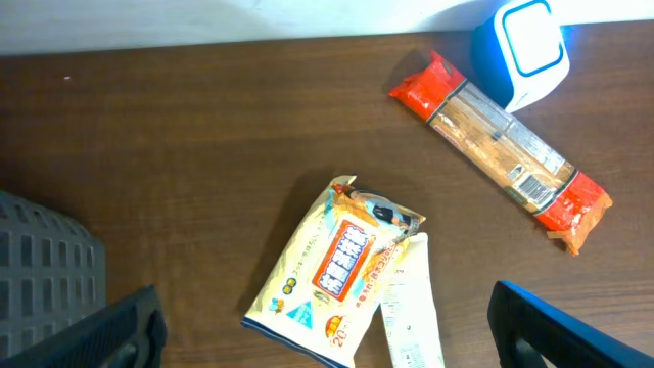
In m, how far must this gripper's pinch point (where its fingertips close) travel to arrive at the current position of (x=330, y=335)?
0.299

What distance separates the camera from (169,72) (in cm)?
46.3

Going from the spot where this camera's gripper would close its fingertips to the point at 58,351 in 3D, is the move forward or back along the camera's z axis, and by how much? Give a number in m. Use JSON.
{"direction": "back", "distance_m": 0.035}

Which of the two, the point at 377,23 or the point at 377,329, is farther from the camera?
the point at 377,23

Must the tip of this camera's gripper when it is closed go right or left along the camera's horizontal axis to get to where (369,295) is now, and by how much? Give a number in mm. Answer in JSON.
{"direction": "right", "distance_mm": 45}

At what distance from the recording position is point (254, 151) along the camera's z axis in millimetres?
440

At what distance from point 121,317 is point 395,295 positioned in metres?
0.333

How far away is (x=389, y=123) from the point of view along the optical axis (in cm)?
45.7

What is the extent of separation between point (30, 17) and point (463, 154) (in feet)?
1.912

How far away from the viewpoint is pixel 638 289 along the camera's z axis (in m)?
0.415

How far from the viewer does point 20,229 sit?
0.266 m

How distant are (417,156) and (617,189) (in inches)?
10.93

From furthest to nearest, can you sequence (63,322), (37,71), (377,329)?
1. (37,71)
2. (377,329)
3. (63,322)

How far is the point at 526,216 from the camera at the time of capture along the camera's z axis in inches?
17.07

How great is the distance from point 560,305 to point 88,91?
2.230 feet

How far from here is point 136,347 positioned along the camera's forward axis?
83 mm

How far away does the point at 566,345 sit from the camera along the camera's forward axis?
6.7 centimetres

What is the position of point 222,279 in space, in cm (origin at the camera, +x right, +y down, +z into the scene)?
(-13.0, 11.5, 40.1)

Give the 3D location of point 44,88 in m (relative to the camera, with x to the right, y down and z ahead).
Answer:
(-0.391, -0.133, 0.451)

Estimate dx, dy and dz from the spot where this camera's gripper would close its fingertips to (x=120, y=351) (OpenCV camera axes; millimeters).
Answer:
(-50, 6, -16)

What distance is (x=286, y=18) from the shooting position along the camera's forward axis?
449 millimetres

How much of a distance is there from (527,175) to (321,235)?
27.7 centimetres

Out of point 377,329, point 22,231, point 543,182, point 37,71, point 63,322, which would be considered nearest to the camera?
point 22,231

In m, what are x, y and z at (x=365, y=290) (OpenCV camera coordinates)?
(0.040, 0.117, 0.367)

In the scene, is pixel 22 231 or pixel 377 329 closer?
pixel 22 231

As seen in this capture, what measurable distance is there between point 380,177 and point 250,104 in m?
0.203
